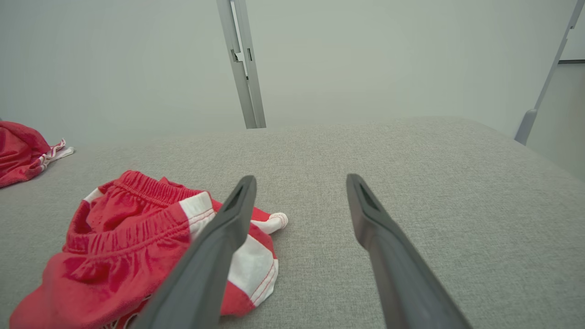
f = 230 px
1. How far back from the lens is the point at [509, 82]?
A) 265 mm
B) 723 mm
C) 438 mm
B
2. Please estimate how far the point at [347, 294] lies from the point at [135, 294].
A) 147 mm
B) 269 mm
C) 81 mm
A
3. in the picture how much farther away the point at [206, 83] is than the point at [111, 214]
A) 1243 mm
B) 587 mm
B
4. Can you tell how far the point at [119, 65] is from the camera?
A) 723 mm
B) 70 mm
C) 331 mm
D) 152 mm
A
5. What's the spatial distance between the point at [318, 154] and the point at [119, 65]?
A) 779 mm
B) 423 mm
A
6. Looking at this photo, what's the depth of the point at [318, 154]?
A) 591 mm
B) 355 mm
B
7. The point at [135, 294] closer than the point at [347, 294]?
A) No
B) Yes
B
